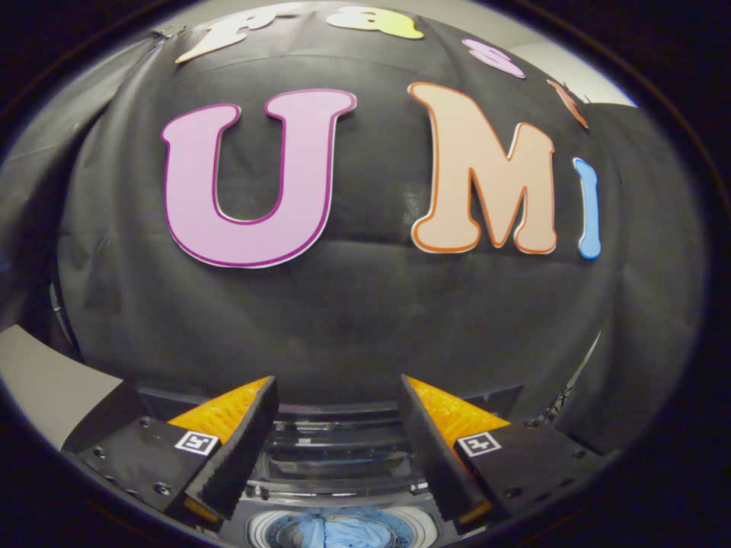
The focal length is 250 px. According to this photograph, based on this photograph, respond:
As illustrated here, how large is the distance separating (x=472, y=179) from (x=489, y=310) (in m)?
0.25

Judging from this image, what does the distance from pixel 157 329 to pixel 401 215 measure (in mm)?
482

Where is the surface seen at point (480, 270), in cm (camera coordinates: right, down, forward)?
(18.1, -0.8, 36.6)

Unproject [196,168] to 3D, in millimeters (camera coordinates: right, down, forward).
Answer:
(-248, -187, 279)

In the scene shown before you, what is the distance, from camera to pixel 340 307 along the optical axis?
0.36m

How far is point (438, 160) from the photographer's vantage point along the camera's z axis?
11.37 inches

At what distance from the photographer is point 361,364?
1.259ft

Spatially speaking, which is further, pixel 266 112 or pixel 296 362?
pixel 296 362

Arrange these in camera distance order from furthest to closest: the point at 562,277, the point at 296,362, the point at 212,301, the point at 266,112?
the point at 562,277, the point at 296,362, the point at 212,301, the point at 266,112

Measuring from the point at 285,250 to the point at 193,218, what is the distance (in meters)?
0.16

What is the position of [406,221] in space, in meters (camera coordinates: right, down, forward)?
(0.056, -0.081, 0.329)

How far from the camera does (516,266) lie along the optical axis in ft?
1.24

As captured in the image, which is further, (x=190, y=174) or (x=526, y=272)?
(x=526, y=272)

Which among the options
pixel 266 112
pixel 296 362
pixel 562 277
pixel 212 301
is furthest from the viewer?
pixel 562 277

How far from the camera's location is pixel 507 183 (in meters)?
0.32

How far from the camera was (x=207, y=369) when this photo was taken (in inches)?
14.29

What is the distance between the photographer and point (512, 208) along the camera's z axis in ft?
1.10

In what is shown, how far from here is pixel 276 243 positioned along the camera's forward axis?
32.2cm

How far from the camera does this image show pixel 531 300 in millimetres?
408

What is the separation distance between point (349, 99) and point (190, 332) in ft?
1.63

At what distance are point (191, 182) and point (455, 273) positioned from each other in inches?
17.01

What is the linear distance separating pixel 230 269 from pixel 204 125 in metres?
0.28
